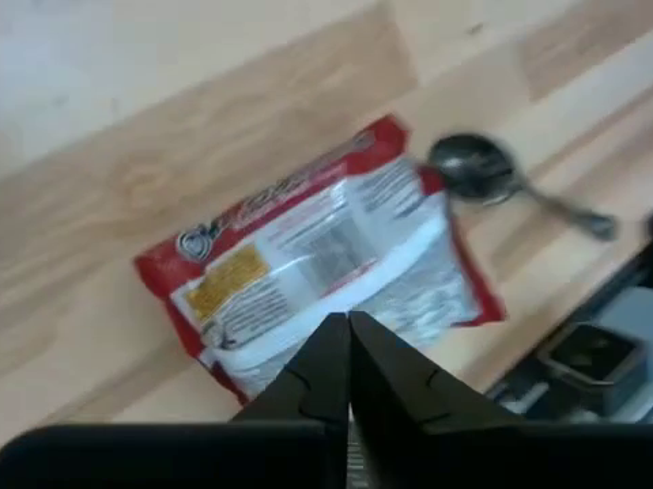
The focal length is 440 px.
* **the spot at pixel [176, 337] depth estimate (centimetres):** 19
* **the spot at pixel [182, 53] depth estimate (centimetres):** 18
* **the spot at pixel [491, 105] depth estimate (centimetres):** 26
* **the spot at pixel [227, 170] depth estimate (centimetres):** 20
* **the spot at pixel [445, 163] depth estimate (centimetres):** 24
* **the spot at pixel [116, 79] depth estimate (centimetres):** 17
